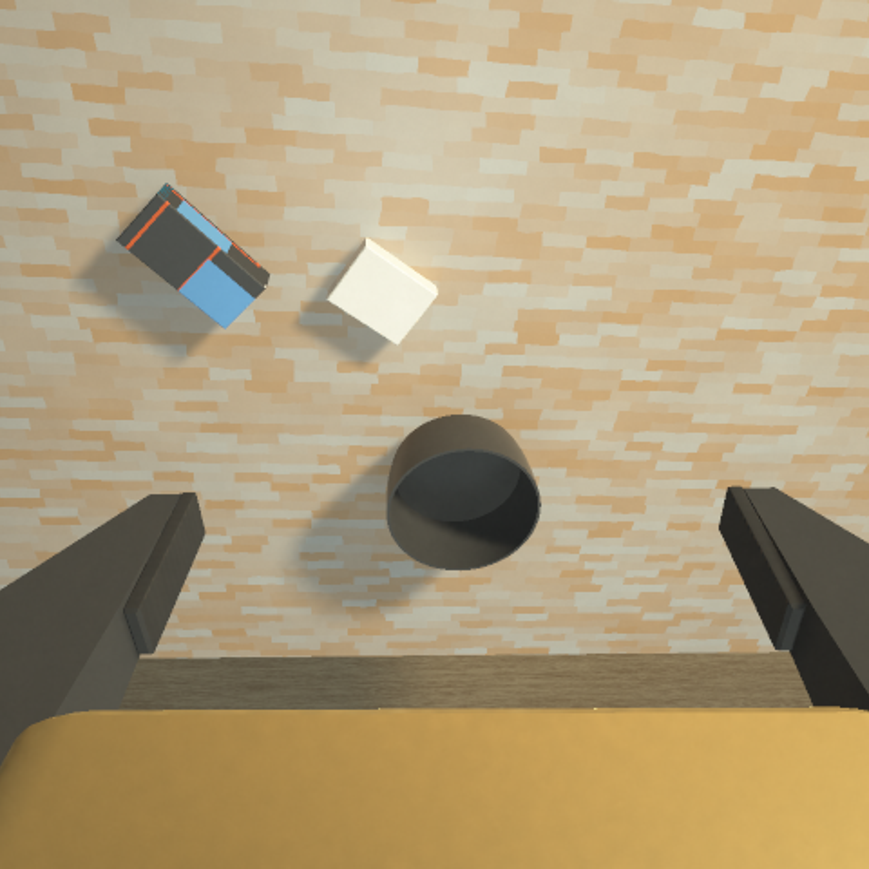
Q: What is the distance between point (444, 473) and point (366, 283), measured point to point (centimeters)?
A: 16.0 centimeters.
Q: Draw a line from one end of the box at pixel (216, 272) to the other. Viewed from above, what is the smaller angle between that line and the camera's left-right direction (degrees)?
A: 47 degrees.
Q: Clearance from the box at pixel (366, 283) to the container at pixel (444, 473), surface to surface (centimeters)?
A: 6.5 centimeters.
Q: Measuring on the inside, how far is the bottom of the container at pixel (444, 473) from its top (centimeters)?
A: 4.7 centimeters.
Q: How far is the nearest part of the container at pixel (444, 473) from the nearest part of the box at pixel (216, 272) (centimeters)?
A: 13.9 centimeters.
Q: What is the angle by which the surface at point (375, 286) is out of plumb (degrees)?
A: 90 degrees.
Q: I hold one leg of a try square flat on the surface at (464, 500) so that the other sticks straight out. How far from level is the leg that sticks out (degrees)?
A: 90 degrees.
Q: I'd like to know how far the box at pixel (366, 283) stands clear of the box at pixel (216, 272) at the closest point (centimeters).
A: 3.5 centimeters.
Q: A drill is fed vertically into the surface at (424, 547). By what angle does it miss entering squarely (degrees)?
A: 88 degrees.
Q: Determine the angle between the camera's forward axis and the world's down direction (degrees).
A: 33 degrees.
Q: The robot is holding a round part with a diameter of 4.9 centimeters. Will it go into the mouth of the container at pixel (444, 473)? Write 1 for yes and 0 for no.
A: 1
